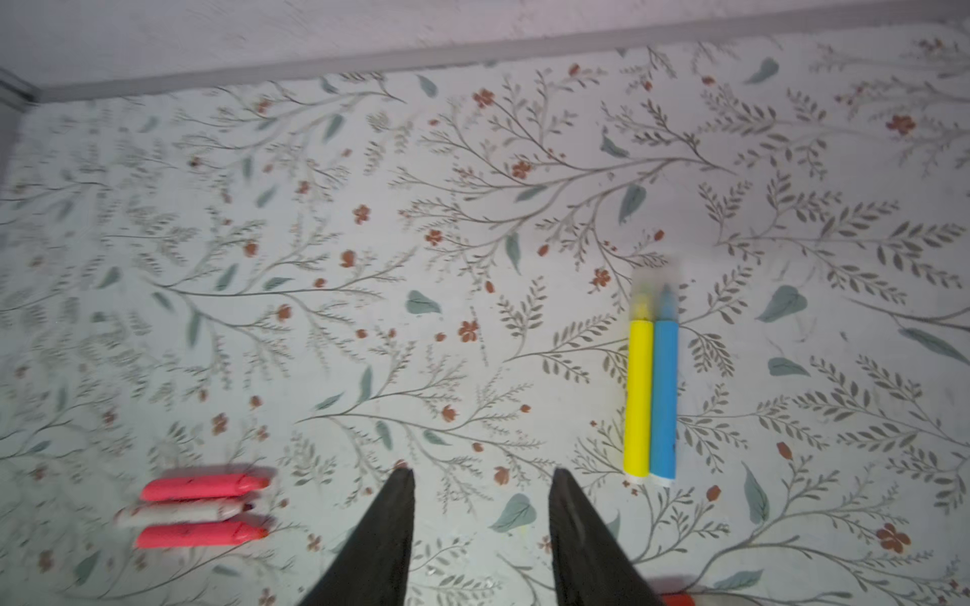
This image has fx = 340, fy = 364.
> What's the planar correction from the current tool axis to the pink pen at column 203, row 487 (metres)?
Left by 0.224 m, then down by 0.167 m
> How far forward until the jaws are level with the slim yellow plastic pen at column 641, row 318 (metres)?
Roughly 0.139 m
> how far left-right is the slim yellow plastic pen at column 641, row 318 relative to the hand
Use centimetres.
Right by 11.3 cm
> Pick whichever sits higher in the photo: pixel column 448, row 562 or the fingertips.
The fingertips
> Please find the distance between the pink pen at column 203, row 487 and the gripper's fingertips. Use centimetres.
Roughly 30.5 cm
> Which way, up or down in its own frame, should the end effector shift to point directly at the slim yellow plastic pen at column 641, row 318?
Down
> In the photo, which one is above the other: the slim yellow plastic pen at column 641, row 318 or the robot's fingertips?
The slim yellow plastic pen at column 641, row 318
